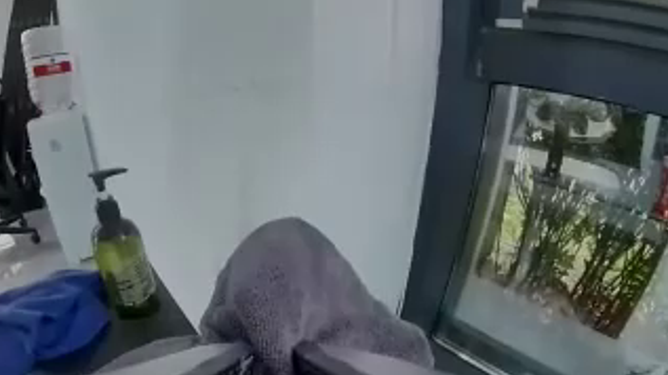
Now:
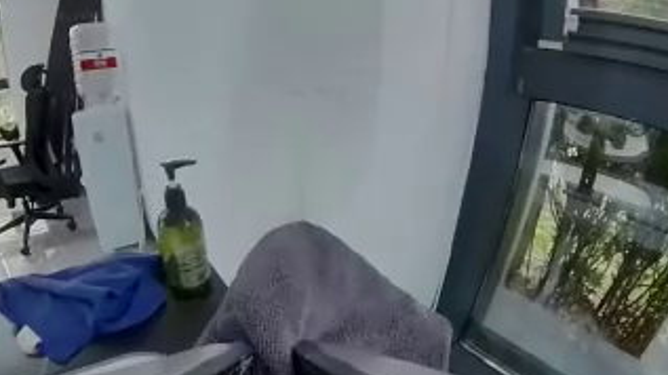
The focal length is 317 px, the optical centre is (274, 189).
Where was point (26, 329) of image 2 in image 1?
out of view
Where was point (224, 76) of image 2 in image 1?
[165, 75]
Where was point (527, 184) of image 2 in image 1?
[492, 170]
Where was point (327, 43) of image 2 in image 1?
[259, 30]
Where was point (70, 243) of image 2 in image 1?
[35, 256]
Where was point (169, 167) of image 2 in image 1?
[98, 177]
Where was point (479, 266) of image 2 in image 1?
[446, 256]
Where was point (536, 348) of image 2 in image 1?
[511, 338]
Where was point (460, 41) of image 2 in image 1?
[408, 21]
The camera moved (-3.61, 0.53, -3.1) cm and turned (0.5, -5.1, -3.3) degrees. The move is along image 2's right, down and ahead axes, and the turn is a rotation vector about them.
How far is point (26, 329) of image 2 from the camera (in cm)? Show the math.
In image 1: out of view, so can't triangulate
Depth ≈ 31.8 cm
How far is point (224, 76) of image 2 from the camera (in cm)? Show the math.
In image 1: (165, 75)
Lens distortion: too large to triangulate
Depth ≈ 53.2 cm
